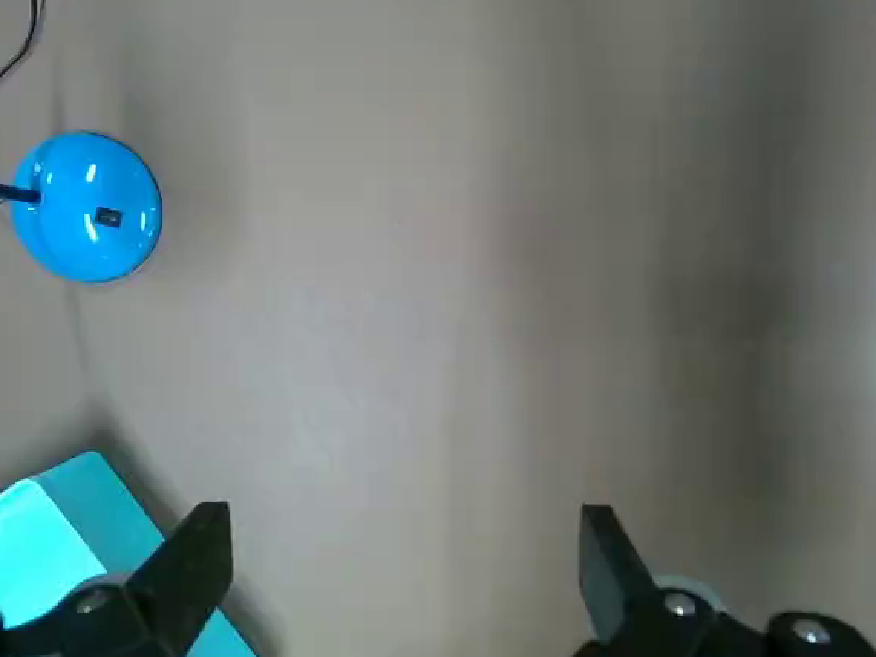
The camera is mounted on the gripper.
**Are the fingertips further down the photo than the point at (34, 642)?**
no

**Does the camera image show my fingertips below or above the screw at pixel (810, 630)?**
above

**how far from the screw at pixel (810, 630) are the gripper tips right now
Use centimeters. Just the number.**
9.3

